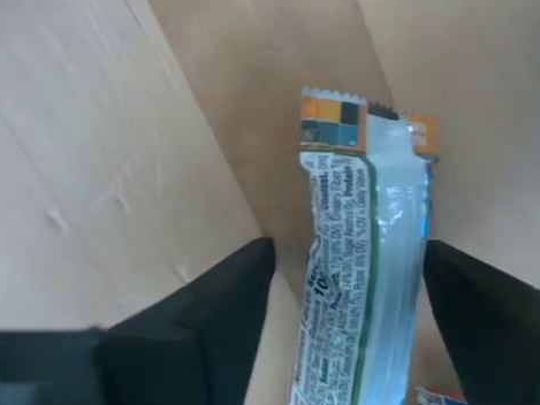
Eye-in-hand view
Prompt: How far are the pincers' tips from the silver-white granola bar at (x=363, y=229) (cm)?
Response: The fingertips are 3.2cm from the silver-white granola bar at (x=363, y=229).

